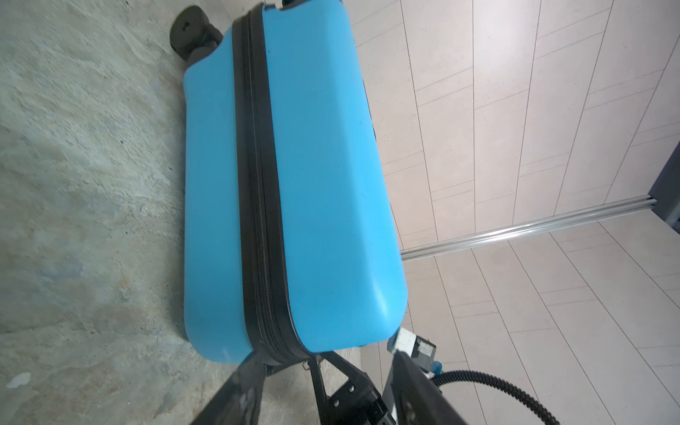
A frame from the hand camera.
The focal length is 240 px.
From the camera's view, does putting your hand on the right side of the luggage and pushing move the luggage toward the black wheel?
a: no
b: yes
b
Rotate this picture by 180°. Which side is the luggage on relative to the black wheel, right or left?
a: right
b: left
b
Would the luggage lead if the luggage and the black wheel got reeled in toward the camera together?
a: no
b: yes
b
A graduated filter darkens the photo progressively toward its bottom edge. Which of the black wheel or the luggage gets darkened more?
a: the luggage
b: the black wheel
a
